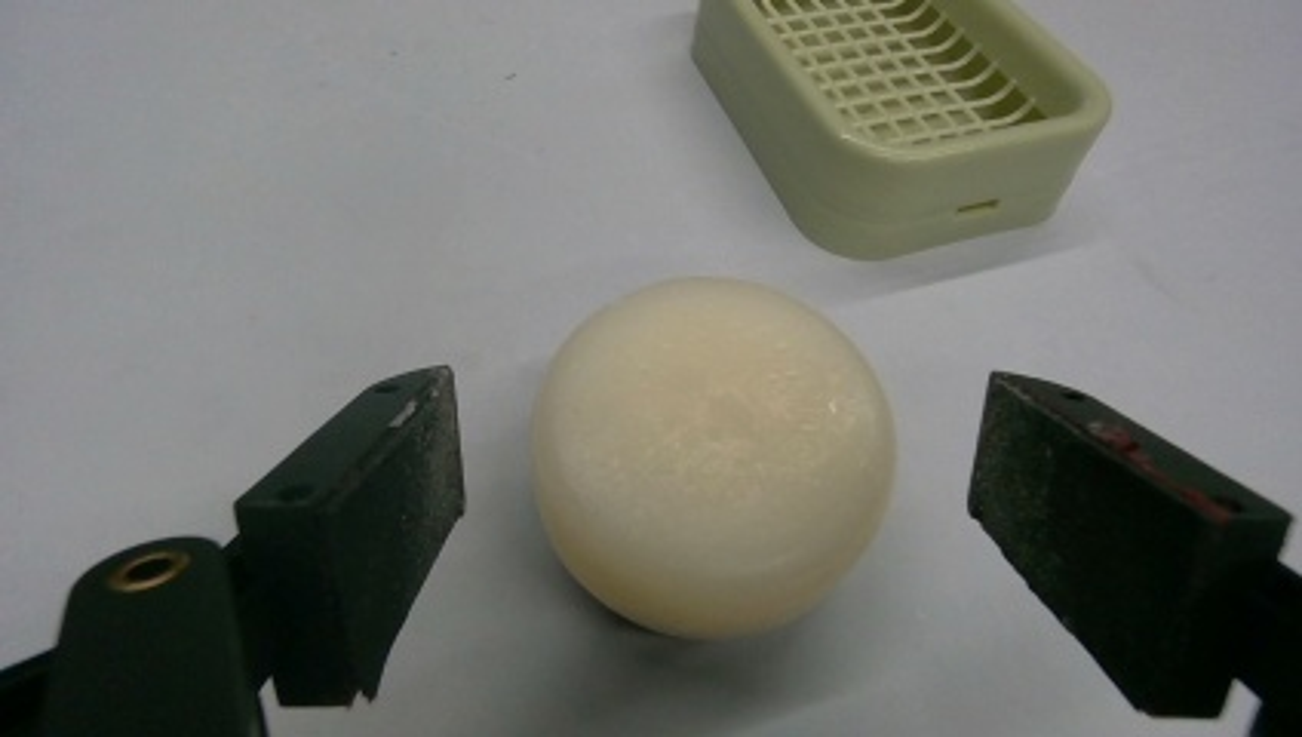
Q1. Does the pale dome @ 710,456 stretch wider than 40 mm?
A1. yes

